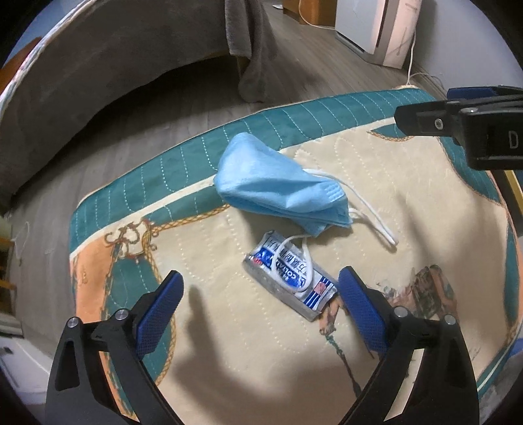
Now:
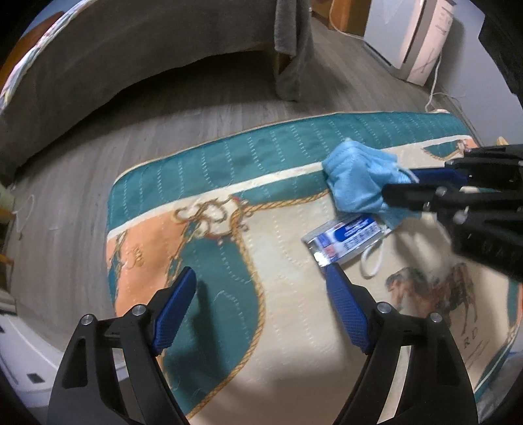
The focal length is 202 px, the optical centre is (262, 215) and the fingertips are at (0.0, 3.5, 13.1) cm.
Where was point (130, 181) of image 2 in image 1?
[79, 211]
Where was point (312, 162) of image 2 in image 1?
[215, 174]
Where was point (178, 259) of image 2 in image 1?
[111, 277]
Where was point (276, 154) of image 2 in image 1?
[182, 171]
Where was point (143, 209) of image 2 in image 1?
[87, 235]
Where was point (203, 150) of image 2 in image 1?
[126, 178]
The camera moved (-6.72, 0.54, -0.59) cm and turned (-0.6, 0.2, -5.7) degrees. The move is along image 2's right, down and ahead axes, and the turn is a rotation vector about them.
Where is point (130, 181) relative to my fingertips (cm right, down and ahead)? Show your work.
In image 1: (79, 211)
Lens distortion: too large to triangulate
Estimated depth: about 14.4 cm
Right of the camera: about -11.3 cm
Down from the camera: about -2.9 cm
Offset = (right, down, depth) - fingertips = (-11.3, -2.9, 14.4) - (0.0, 3.5, 13.1) = (-11.3, -6.4, 1.3) cm
Between the fingers? no
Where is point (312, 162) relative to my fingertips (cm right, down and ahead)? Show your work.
In image 1: (215, 174)
Lens distortion: small
Corrected for the turn = (215, 174) rotated by (0.6, -0.2, 5.7) degrees = (219, 167)
Parallax in x = 219 - 312 = -93 px
Pixels from centre = 219 - 262 = -43 px
Depth = (focal length * move right - pixels from centre * move ahead) / parallax = (202 * (-6.72) - (-43) * (-0.59)) / (-93) = (-1357.44 - 25.37) / (-93) = -1382.81 / (-93) = 14.9 cm
Right of the camera: about 3.9 cm
Down from the camera: about -4.1 cm
Offset = (right, down, depth) - fingertips = (3.9, -4.1, 14.9) - (0.0, 3.5, 13.1) = (3.9, -7.6, 1.8) cm
Between the fingers? no
